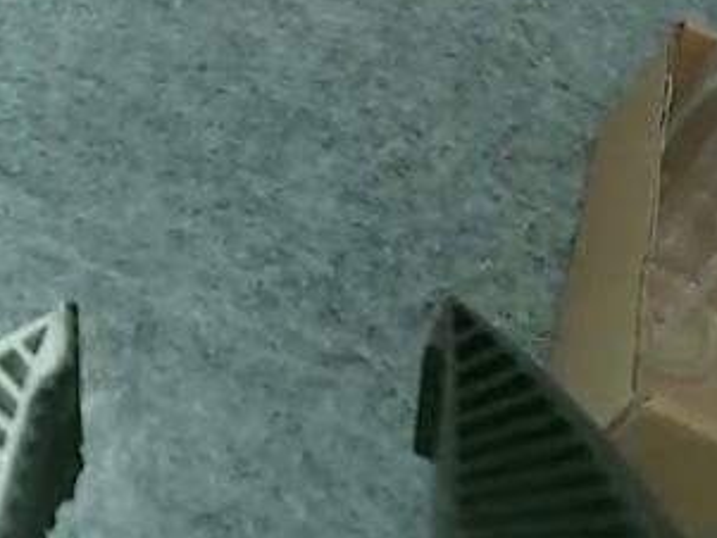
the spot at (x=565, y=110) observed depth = 41.0 cm
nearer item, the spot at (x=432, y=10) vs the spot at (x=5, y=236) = the spot at (x=5, y=236)
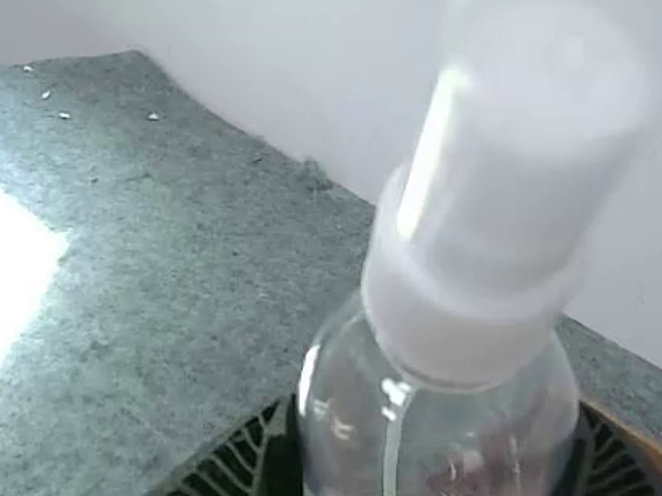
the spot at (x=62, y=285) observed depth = 41.3 cm
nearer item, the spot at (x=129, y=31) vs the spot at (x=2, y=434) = the spot at (x=2, y=434)
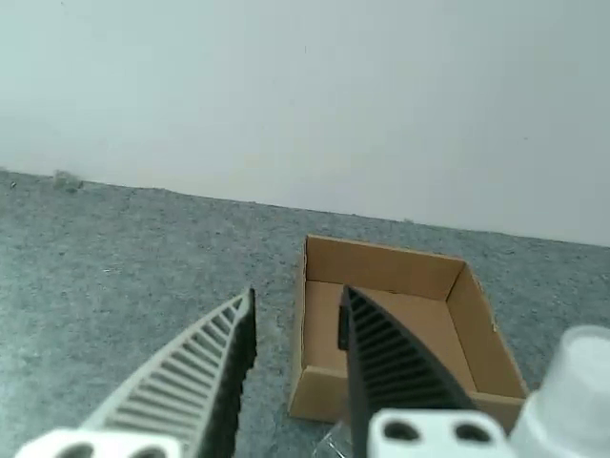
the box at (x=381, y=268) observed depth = 42.9 cm
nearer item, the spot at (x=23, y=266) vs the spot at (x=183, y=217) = the spot at (x=23, y=266)
